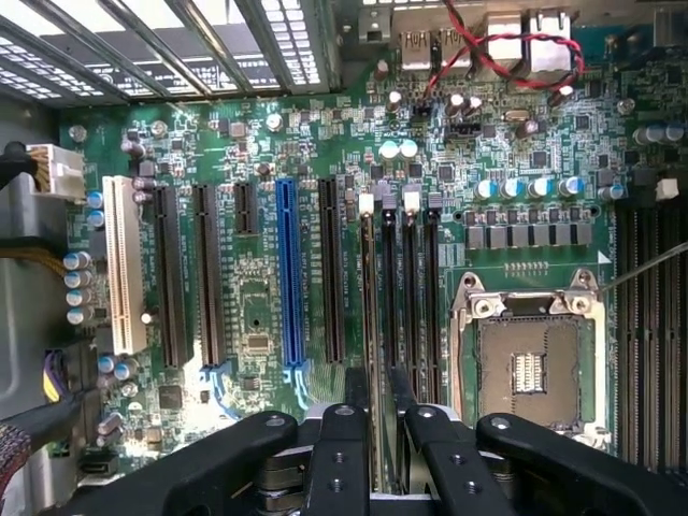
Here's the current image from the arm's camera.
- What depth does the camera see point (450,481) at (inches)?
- It's 3.0 inches away.
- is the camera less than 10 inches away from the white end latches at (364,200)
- Yes
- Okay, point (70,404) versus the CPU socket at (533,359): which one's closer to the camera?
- Pretty sure it's point (70,404).
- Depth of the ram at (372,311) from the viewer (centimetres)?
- That's 21.2 centimetres.
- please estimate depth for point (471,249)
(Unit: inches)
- Approximately 8.3 inches.
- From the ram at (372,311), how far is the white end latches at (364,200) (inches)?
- About 2.2 inches.
